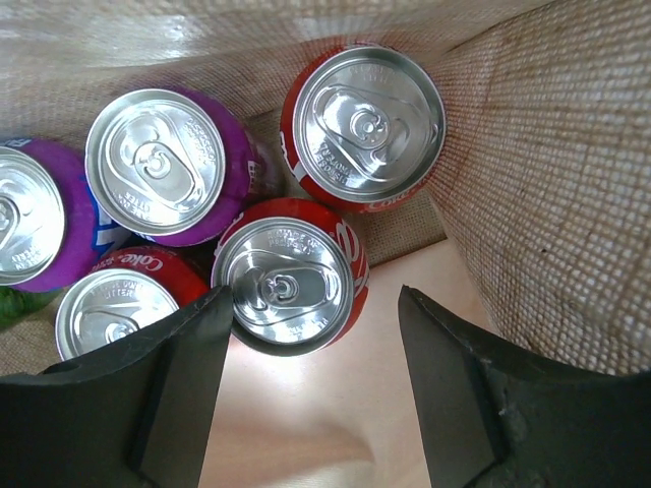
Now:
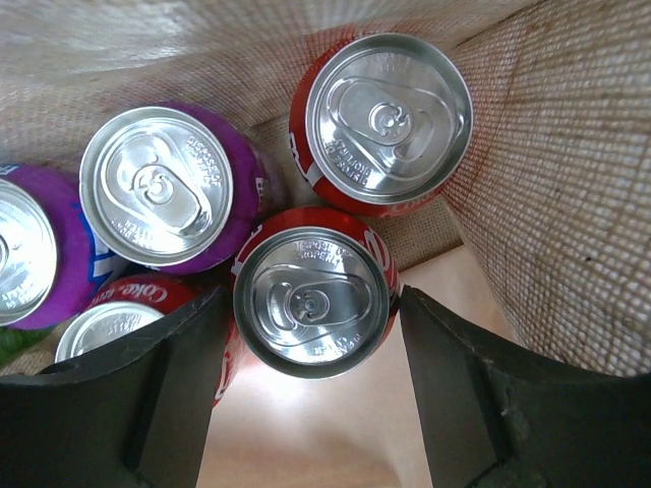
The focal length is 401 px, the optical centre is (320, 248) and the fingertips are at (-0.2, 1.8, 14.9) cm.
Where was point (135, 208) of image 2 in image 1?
[135, 182]
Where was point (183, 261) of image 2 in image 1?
[176, 233]
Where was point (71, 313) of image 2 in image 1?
[73, 279]
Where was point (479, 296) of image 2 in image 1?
[460, 286]
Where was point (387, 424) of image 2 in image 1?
[364, 403]
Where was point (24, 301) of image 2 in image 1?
[32, 264]
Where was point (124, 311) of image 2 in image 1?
[122, 278]
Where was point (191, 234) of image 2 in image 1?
[185, 208]
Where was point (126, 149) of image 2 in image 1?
[130, 127]
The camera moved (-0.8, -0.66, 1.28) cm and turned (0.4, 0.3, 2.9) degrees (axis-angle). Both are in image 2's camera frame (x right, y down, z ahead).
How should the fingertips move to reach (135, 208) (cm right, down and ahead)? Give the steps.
Match in image 1: (135, 182)
Lens distortion: small
Without the rotation = (135, 182) rotated by (-0.4, -0.3, -2.9) degrees = (130, 194)
Shift in y = 194 - 208 = -14 px
Pixels from centre = 194 - 248 = -54 px
Depth = (focal length · move down - pixels from centre · move ahead) / shift = (401 · (-0.66) - (-54) · 1.28) / (-14) = (-264.66 - (-69.12)) / (-14) = -195.54 / (-14) = 14.0 cm
Right of the camera = (x - centre x) · depth / focal length = (135 - 320) · 14.0 / 401 = -6.5 cm
Down from the camera = (y - centre y) · depth / focal length = (208 - 248) · 14.0 / 401 = -1.4 cm
From the fingertips = (right, down, depth) - fingertips = (-6.5, -1.4, 14.0) - (-0.2, 1.8, 14.9) = (-6.3, -3.2, -0.9) cm
Between the fingers? no
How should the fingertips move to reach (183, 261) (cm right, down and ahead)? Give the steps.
Match in image 1: (176, 233)
Lens distortion: small
Without the rotation = (176, 233) rotated by (-0.4, -0.3, -2.9) degrees = (173, 243)
Shift in y = 243 - 261 = -18 px
Pixels from centre = 243 - 248 = -5 px
Depth = (focal length · move down - pixels from centre · move ahead) / shift = (401 · (-0.66) - (-5) · 1.28) / (-18) = (-264.66 - (-6.4)) / (-18) = -258.26 / (-18) = 14.3 cm
Right of the camera = (x - centre x) · depth / focal length = (183 - 320) · 14.3 / 401 = -4.9 cm
Down from the camera = (y - centre y) · depth / focal length = (261 - 248) · 14.3 / 401 = 0.5 cm
From the fingertips = (right, down, depth) - fingertips = (-4.9, 0.5, 14.3) - (-0.2, 1.8, 14.9) = (-4.7, -1.3, -0.6) cm
Between the fingers? maybe
